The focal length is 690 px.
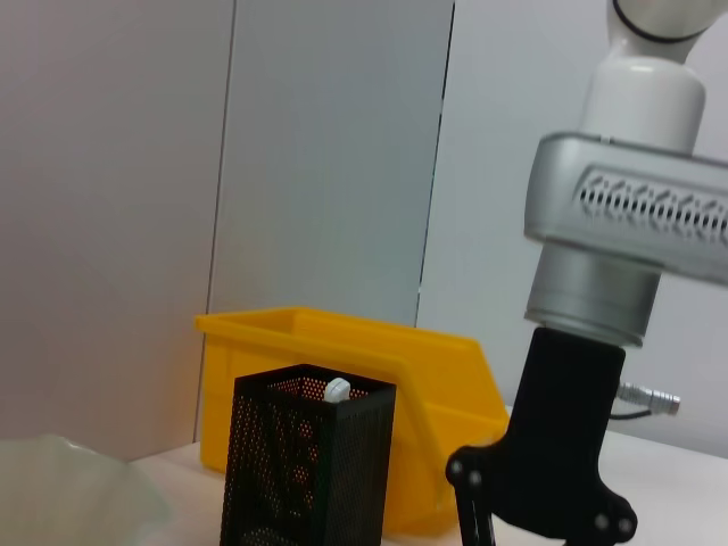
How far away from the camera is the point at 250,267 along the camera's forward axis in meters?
0.641

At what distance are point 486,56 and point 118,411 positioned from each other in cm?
63.7

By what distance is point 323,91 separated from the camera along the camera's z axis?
0.702 m

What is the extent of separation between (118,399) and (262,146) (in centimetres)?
25.4

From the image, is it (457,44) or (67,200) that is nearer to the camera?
(67,200)

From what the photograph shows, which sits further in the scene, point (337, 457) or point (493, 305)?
point (493, 305)

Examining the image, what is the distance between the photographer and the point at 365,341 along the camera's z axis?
607 mm

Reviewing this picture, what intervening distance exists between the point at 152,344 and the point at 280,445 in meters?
0.211

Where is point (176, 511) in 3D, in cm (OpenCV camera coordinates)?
(-12.1, 16.0, 47.3)

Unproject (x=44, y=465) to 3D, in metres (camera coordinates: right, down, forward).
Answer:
(-0.181, 0.111, 0.408)

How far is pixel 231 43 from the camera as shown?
0.584 m

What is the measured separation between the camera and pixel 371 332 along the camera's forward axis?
60.5 cm

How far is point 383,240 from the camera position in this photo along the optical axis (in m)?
0.848

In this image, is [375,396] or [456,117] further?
[456,117]

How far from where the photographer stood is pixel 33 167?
1.476ft

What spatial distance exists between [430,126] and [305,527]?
0.640 m

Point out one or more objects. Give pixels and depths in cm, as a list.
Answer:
- pen holder (305,466): 37.6 cm

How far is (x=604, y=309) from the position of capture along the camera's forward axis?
296 millimetres
